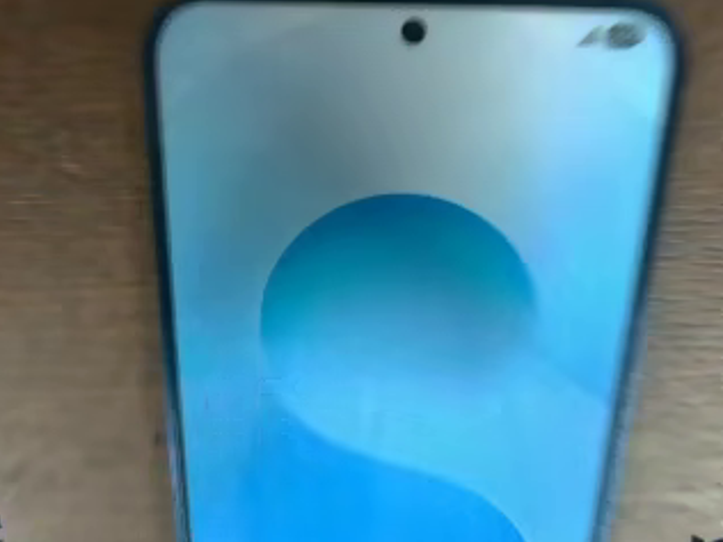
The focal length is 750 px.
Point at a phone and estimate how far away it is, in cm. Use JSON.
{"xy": [408, 147], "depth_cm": 10.9}
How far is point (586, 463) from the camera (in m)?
0.131
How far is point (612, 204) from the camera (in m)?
0.112
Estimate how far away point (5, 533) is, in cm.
14.9
